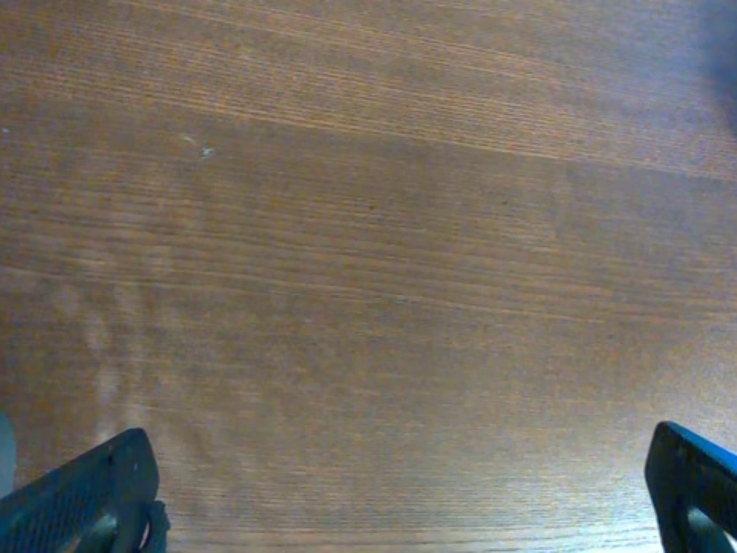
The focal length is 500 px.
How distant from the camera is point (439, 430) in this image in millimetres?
312

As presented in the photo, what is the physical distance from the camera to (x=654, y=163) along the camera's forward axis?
0.32m

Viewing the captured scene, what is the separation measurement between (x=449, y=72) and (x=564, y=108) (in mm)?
80

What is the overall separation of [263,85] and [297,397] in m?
0.19

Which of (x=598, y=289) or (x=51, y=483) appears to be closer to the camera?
(x=51, y=483)

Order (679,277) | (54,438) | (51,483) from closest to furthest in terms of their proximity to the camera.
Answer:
(51,483) → (54,438) → (679,277)

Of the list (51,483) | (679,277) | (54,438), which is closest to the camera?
(51,483)

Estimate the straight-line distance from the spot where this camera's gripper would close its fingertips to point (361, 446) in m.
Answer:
0.23

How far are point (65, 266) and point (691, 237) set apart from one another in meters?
0.40

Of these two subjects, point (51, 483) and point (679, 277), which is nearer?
point (51, 483)

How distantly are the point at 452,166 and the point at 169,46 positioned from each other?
188 millimetres

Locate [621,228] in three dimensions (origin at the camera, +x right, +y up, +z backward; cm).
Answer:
(16.9, 3.2, -32.2)

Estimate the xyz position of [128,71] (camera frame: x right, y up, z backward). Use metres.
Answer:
(-0.144, 0.123, -0.310)

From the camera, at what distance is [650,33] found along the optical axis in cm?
32.6

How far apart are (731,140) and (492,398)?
24.6 cm

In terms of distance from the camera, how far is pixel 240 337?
30.8 cm

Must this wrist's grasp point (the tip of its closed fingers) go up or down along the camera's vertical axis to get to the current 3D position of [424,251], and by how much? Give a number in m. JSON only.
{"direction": "up", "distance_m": 0.050}

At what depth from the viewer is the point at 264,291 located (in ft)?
1.02

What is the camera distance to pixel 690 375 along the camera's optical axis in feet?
1.05

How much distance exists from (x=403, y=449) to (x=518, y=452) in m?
0.07

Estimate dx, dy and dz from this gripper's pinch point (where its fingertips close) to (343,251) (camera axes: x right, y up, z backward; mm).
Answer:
(-21, 50, -218)

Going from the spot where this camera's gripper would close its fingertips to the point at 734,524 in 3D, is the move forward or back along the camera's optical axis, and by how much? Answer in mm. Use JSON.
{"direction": "back", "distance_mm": 28}

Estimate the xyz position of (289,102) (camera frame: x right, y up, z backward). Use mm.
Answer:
(-48, 108, -314)

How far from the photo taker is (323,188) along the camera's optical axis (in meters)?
0.31

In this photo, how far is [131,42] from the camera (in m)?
0.31

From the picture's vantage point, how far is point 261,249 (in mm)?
310
